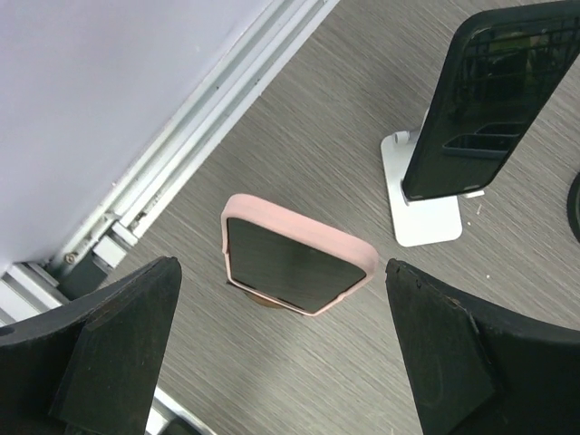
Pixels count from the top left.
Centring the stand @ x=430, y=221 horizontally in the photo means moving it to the left.
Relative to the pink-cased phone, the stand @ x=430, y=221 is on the right in the image.
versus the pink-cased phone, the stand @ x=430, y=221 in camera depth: farther
